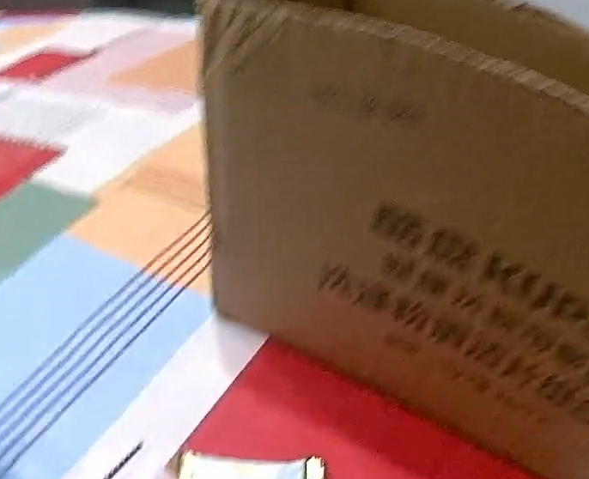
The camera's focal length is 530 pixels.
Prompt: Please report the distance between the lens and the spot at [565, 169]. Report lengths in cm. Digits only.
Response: 12.9

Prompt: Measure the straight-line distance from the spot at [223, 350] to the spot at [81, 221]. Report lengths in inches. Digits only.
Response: 5.2

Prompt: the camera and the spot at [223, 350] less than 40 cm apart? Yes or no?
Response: yes

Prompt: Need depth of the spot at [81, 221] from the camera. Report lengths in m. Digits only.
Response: 0.302

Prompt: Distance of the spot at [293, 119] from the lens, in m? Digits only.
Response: 0.164

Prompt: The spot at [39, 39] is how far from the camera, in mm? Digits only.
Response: 628

